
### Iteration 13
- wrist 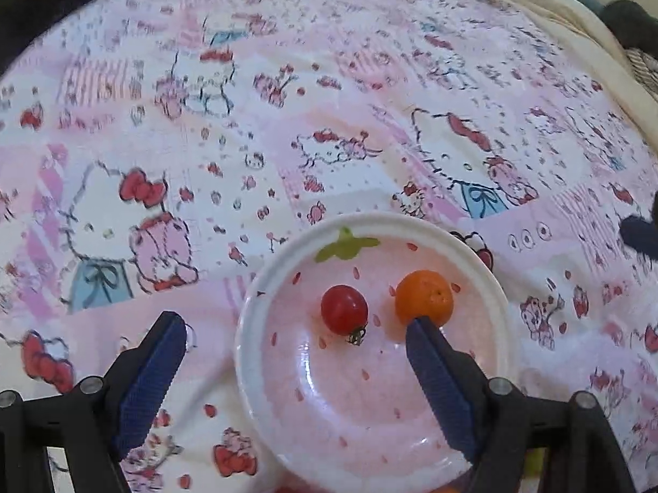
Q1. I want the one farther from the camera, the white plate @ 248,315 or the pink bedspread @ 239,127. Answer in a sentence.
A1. The pink bedspread is farther.


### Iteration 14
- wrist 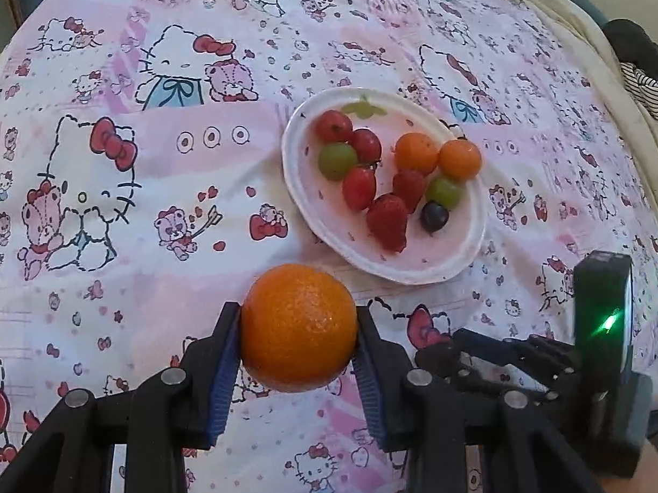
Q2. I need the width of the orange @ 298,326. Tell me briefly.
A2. Something like 3.8 cm.

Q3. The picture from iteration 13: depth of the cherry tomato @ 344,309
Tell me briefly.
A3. 20.3 cm or so.

